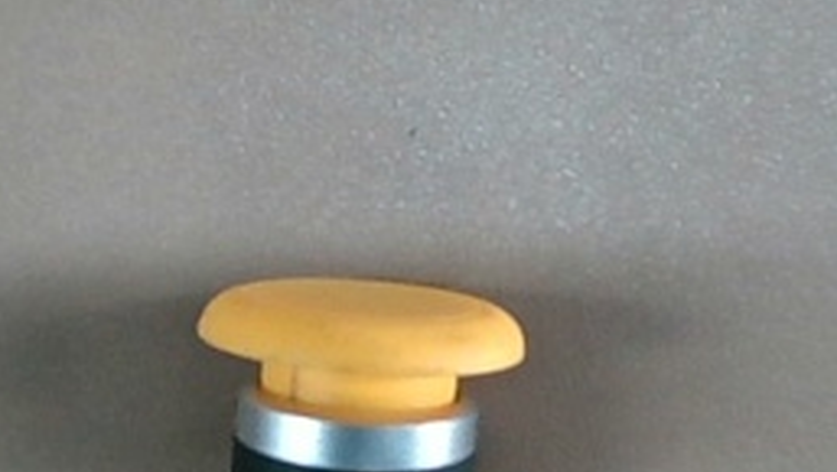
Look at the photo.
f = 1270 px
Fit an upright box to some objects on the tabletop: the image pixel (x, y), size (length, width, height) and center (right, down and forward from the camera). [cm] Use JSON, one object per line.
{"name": "yellow push button switch", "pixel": [324, 346], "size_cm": [3.8, 1.6, 2.1], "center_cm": [-0.7, 1.4, 16.2]}

